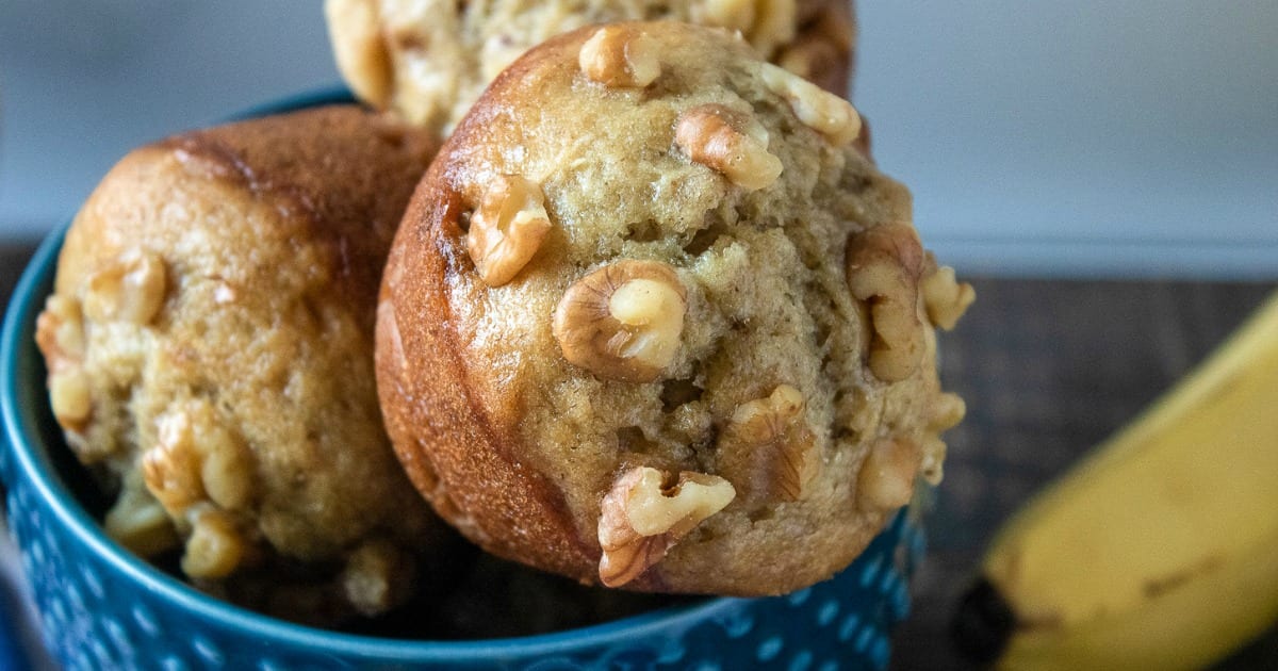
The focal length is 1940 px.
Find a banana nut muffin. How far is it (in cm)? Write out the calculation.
Location: (662, 318)
Edge pixels: (462, 124), (877, 528)
Apparent span = √((877 − 462)² + (528 − 124)²) = 579 px
Actual span ≈ 6.7 cm
Depth = focal length × actual span ÷ apparent span = 1940 × 6.7 ÷ 579 = 22.4 cm
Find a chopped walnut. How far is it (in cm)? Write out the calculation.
Location: (889, 296)
Edge pixels: (881, 226), (899, 379)
Apparent span = √((899 − 881)² + (379 − 226)²) = 154 px
Actual span ≈ 1.8 cm
Depth = focal length × actual span ÷ apparent span = 1940 × 1.8 ÷ 154 = 22.7 cm
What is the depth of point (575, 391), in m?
0.22
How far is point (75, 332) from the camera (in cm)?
26.0
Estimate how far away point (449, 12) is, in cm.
27.7
